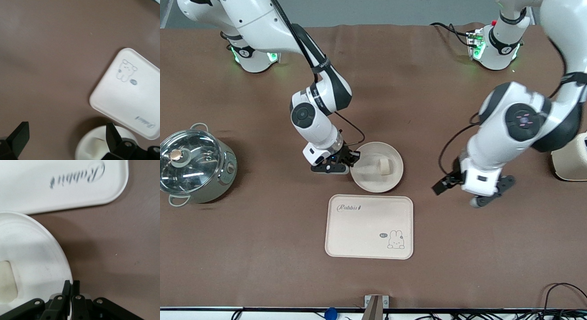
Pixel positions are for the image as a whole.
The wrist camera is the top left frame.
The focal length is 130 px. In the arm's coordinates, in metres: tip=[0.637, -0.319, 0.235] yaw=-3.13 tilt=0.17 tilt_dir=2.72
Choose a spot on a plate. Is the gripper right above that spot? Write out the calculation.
Plate: at (84, 149)
Where the gripper would land: (60, 88)
Error right in the picture ≈ 0.075 m
Error up in the picture ≈ -0.220 m
Picture right, in the arm's axes = (cos(yaw), sin(yaw)) = (cos(-3.13), sin(-3.13)) = (-1.000, -0.012)
Picture up, in the arm's axes = (-sin(yaw), cos(yaw)) = (0.012, -1.000)
Move = error right × picture right + error up × picture up = 0.075 × (-1.000, -0.012) + (-0.220) × (0.012, -1.000) = (-0.078, 0.219) m
Target = tip + move = (0.637, -0.319) + (-0.078, 0.219) = (0.559, -0.100) m
Length of the move = √((-0.078)² + 0.219²) = 0.232 m
Lined up (within 0.02 m)? 0.232 ≥ 0.02, so no
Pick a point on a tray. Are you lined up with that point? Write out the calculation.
Tray: at (138, 96)
Where the gripper would land: (60, 88)
Error right in the picture ≈ 0.268 m
Error up in the picture ≈ -0.041 m
Picture right, in the arm's axes = (cos(yaw), sin(yaw)) = (cos(-3.13), sin(-3.13)) = (-1.000, -0.012)
Picture up, in the arm's axes = (-sin(yaw), cos(yaw)) = (0.012, -1.000)
Move = error right × picture right + error up × picture up = 0.268 × (-1.000, -0.012) + (-0.041) × (0.012, -1.000) = (-0.268, 0.038) m
Target = tip + move = (0.637, -0.319) + (-0.268, 0.038) = (0.369, -0.281) m
Length of the move = √((-0.268)² + 0.038²) = 0.271 m
Lined up (within 0.02 m)? 0.271 ≥ 0.02, so no
